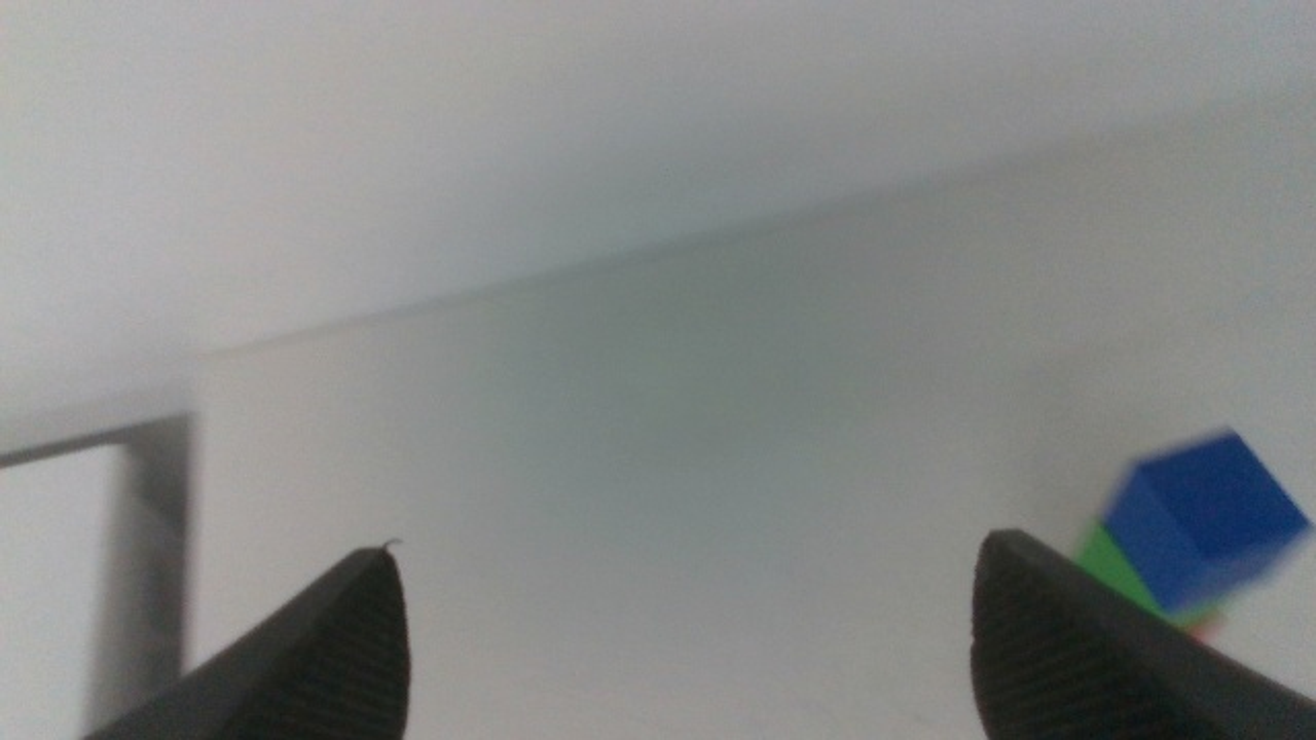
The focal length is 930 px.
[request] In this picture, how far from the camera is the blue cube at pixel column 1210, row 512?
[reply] Maybe 0.378 m.
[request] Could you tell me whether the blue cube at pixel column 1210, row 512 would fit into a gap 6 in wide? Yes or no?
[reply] yes
